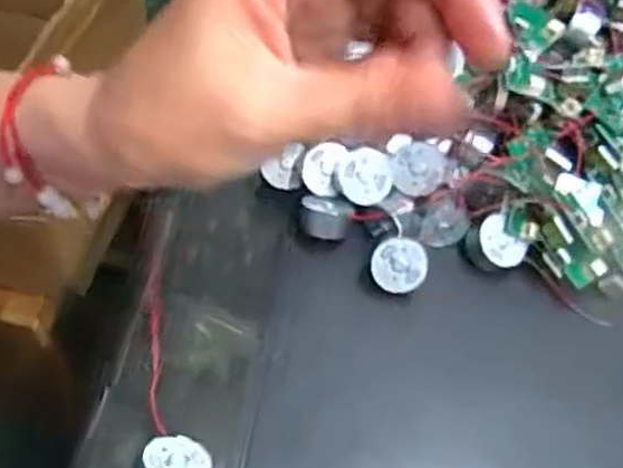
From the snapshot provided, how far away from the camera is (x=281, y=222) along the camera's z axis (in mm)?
332

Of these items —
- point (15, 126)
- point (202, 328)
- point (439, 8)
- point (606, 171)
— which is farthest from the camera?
point (606, 171)

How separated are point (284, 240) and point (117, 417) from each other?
0.356 feet

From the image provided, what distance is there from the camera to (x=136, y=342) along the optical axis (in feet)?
0.954

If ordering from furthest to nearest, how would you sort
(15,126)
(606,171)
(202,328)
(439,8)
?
(606,171) > (202,328) > (15,126) > (439,8)

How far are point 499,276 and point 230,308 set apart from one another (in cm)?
12.1

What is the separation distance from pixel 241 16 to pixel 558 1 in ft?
0.739

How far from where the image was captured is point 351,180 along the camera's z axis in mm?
318

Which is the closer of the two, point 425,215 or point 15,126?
point 15,126

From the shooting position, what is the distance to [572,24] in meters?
0.358

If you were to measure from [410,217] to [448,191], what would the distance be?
0.021 metres

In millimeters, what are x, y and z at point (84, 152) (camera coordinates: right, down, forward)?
(-72, -25, 229)

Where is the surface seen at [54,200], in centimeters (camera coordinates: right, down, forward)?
(-9.3, -1.1, 26.1)

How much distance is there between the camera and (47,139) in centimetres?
23.2

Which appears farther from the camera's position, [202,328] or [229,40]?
[202,328]

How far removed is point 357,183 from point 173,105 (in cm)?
13.2

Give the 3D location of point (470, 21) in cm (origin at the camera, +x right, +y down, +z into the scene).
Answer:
(3.9, -5.2, 18.7)

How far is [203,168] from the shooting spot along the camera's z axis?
0.208 meters

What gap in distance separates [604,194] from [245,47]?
20.4cm

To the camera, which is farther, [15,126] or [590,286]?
[590,286]

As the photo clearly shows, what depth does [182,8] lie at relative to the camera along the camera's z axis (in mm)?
201

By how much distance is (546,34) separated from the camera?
339mm

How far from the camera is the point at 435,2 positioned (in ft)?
0.628
